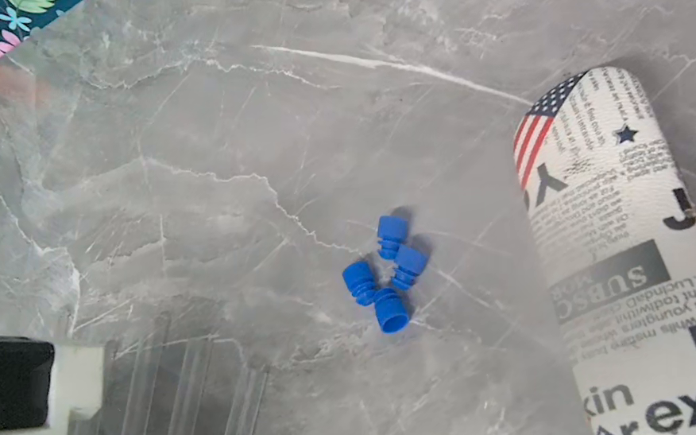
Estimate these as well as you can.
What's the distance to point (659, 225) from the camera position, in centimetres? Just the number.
19.2
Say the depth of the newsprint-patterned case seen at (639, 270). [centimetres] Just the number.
19.0
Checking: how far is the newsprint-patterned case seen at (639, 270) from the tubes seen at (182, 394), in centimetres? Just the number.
27.1
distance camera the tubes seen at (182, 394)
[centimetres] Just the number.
33.5
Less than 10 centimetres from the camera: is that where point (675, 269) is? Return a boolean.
False
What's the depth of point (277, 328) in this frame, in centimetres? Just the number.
31.6
